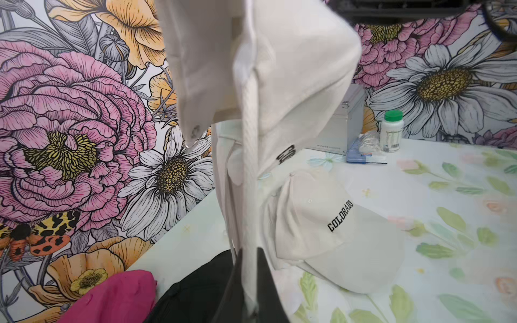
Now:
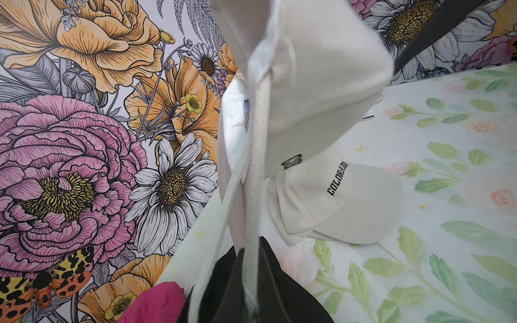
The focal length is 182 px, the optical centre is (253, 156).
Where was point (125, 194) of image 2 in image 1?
[126, 169]
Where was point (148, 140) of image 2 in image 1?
[162, 123]
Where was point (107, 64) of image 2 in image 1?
[144, 40]
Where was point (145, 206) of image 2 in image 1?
[141, 187]
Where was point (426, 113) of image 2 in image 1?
[440, 176]
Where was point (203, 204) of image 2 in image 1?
[197, 201]
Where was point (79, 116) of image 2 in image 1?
[104, 81]
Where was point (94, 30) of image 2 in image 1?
[141, 5]
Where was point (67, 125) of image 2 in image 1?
[91, 86]
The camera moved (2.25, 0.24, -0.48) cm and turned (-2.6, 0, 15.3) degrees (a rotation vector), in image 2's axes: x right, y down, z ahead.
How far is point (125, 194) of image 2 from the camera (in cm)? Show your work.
In image 1: (126, 169)
Lens distortion: small
Corrected for the turn = (126, 169) rotated by (2.6, 0, -15.3) degrees = (134, 194)
Parallax in x = 134 - 125 = 9 px, too small to triangulate
Estimated depth ≈ 44.9 cm
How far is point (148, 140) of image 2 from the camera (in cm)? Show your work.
In image 1: (162, 123)
Lens distortion: small
Corrected for the turn = (162, 123) rotated by (2.6, 0, -15.3) degrees = (155, 140)
Parallax in x = 155 - 148 = 7 px, too small to triangulate
Estimated depth ≈ 48.8 cm
